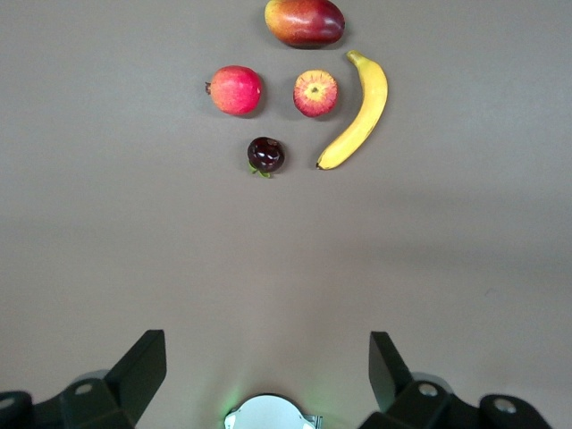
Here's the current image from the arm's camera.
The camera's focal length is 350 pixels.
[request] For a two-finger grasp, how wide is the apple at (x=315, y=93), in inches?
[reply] Looks like 2.6 inches.
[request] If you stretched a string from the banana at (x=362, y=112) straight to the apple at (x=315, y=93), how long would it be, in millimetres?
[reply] I'd say 81 millimetres.
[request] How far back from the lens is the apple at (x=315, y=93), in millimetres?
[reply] That's 515 millimetres.
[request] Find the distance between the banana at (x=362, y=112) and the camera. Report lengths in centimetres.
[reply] The banana at (x=362, y=112) sits about 54.0 centimetres away.
